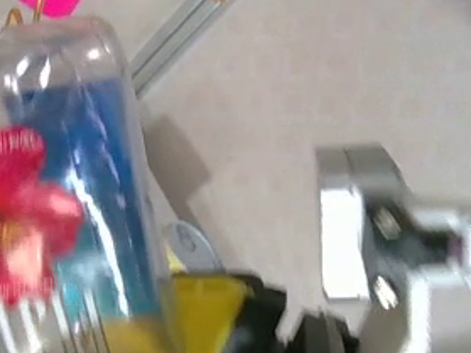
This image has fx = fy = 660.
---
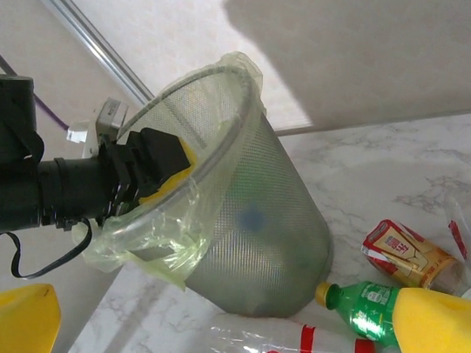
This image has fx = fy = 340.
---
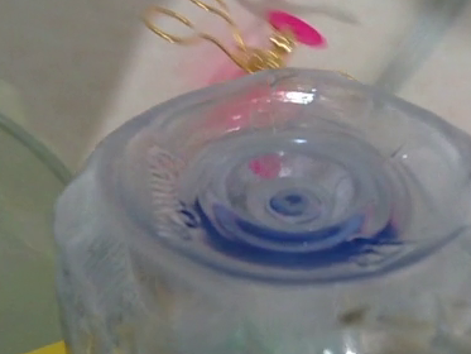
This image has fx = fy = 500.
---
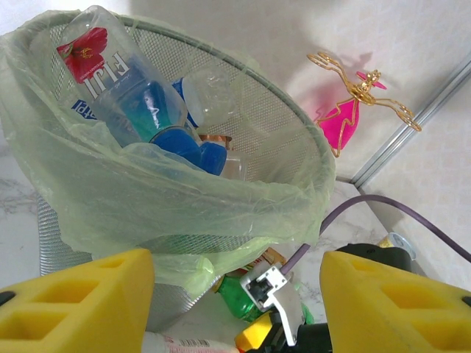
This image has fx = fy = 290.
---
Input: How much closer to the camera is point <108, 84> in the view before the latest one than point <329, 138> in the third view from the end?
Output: 8.9cm
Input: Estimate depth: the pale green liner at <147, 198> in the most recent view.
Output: 14.0cm
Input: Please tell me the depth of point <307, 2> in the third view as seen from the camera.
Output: 63.2cm
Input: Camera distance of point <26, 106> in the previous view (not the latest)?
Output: 55.9cm
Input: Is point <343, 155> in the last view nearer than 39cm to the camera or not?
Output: no
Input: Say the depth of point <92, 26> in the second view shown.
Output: 77.8cm
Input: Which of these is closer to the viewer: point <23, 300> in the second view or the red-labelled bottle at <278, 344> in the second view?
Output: point <23, 300> in the second view
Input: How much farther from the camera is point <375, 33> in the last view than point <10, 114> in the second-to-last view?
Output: 31.8cm
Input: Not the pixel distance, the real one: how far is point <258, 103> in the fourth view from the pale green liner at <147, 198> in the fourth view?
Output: 24.6cm
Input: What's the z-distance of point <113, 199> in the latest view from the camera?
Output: 14.2cm
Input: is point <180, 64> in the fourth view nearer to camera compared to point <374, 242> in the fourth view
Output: yes
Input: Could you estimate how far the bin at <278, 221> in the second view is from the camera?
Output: 36.6cm
